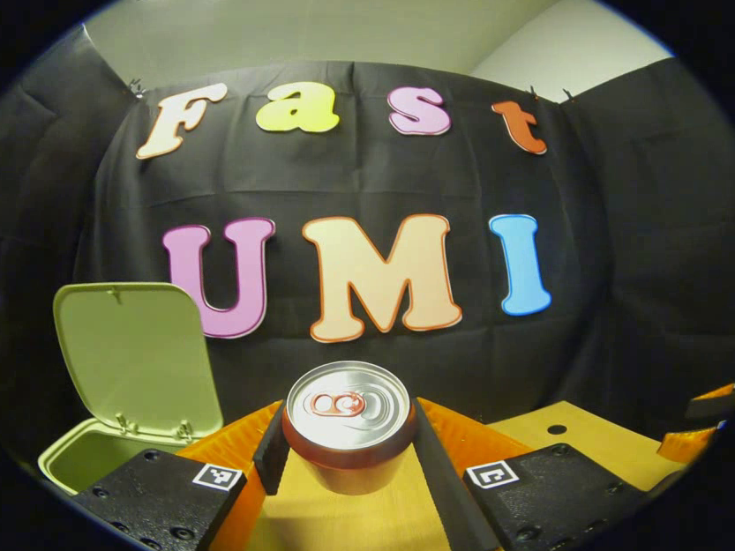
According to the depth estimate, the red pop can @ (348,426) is 10.2 centimetres from the camera.
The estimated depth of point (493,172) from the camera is 66.8 centimetres.
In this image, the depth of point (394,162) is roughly 64.5 centimetres.
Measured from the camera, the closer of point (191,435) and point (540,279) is point (191,435).
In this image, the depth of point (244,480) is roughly 5.9 centimetres.
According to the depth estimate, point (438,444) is 8.9 centimetres from the camera.
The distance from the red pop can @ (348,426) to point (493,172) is 77.3 centimetres.
